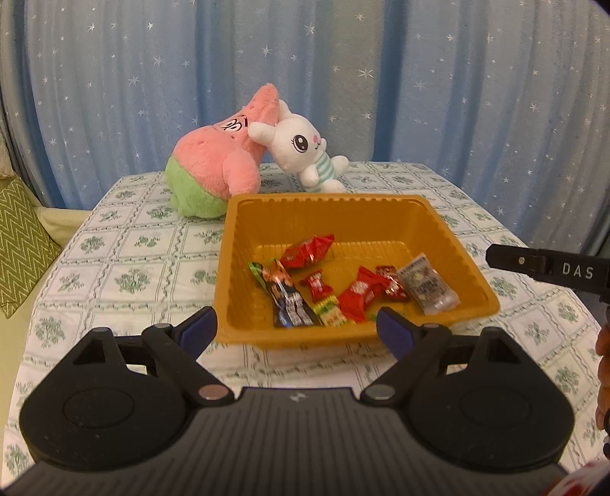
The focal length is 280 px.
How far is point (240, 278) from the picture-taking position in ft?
0.897

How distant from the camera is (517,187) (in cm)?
70.6

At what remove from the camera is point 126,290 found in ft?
0.972

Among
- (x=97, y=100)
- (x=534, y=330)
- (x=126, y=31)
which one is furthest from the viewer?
(x=97, y=100)

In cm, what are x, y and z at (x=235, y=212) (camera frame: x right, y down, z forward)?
(-7.2, -3.4, 32.3)

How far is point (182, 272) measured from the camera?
33.1 centimetres

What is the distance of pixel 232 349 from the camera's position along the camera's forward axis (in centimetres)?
25.5

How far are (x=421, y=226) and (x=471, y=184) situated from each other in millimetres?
584

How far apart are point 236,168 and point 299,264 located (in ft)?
0.521

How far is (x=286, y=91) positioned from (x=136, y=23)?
1.612 ft

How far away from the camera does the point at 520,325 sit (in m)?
0.271

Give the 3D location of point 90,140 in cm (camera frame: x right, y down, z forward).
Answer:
(-70.5, -34.2, 73.7)

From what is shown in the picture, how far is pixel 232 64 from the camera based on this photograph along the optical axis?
615 mm

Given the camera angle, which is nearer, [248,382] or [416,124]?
[248,382]

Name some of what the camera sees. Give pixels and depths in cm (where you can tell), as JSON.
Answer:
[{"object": "dark wrapper", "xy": [289, 302], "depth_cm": 27.8}, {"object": "clear sachet", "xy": [426, 284]}, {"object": "green zigzag cushion", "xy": [22, 243]}, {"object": "large red packet", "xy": [307, 251], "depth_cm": 32.6}, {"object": "white rabbit plush", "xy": [300, 148], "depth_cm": 42.3}, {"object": "table", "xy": [126, 267], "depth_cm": 33.0}]

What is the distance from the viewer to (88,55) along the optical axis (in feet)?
1.825

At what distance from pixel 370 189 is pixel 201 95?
0.542 metres

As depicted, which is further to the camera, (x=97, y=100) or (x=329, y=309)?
(x=97, y=100)
